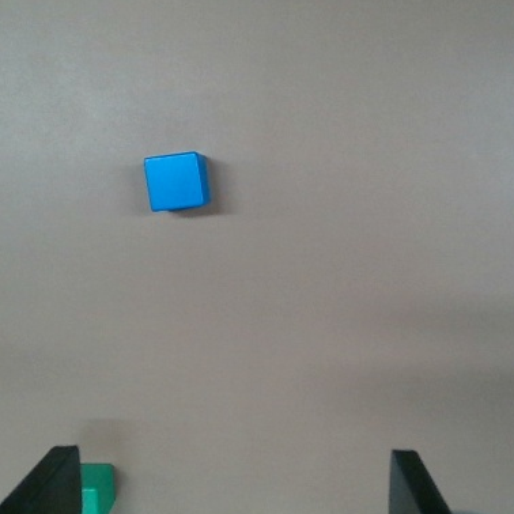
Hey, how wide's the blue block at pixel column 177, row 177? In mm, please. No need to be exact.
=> Looks like 56 mm.
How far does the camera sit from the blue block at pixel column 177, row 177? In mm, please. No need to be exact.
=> I'd say 478 mm.
